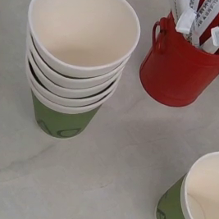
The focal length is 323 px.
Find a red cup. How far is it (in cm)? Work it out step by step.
Position in the image: (193, 62)
Endpoints: (167, 16), (214, 78)
Apparent size = sqrt((214 - 167)^2 + (78 - 16)^2) = 78 px
Actual size ≈ 9.3 cm
Distance from the camera = focal length * actual size / apparent size = 323 * 9.3 / 78 = 38.5 cm
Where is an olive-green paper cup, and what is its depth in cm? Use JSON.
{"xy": [215, 204], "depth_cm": 37.1}
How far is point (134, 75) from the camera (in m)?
0.45
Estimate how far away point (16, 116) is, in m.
0.39
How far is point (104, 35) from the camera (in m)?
0.29
